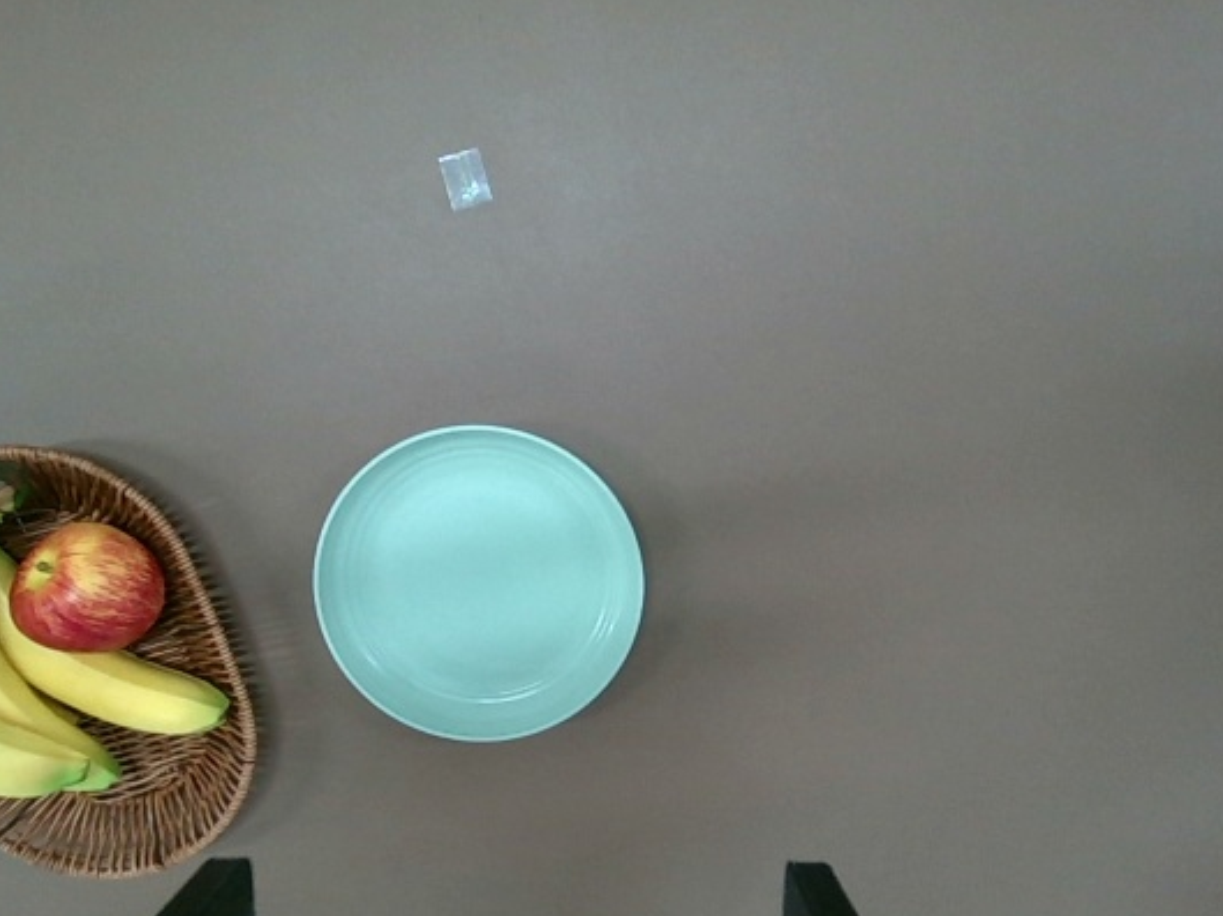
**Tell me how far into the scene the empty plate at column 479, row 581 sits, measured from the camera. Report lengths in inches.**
roughly 21.9 in

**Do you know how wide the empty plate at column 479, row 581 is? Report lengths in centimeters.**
roughly 19.9 cm

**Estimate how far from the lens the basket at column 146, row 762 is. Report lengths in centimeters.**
roughly 57.3 cm

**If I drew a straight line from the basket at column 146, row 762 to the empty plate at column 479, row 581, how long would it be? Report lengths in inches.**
roughly 9.7 in

